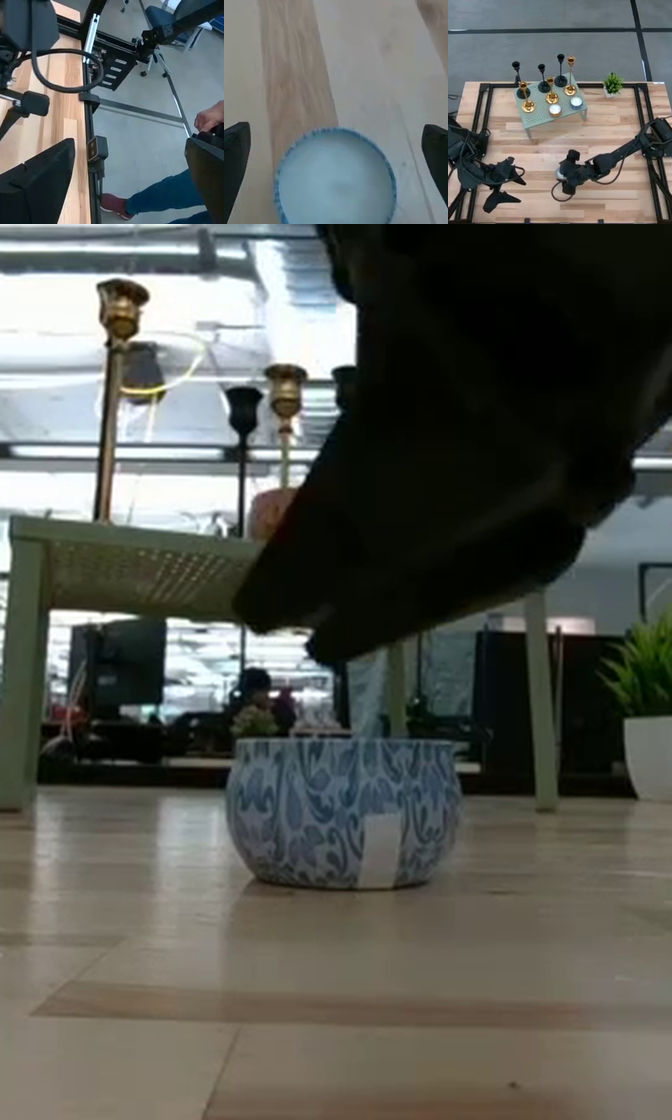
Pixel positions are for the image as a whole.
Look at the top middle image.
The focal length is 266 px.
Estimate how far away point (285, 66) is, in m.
0.202
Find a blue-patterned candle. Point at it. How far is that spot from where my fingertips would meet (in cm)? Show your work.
Where the fingertips would meet: pixel (338, 134), depth ≈ 10.9 cm
Blue-patterned candle: pixel (335, 178), depth ≈ 13.6 cm
Forward = object depth − fingertip depth = 13.6 − 10.9 = 2.7 cm
Right of the fingertips ≈ 0.1 cm
Down from the fingertips ≈ 2.8 cm
Distance = √(forward² + right² + down²) = √(2.7² + 0.1² + 2.8²) = 3.9 cm
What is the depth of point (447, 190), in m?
0.090
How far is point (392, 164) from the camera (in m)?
0.169
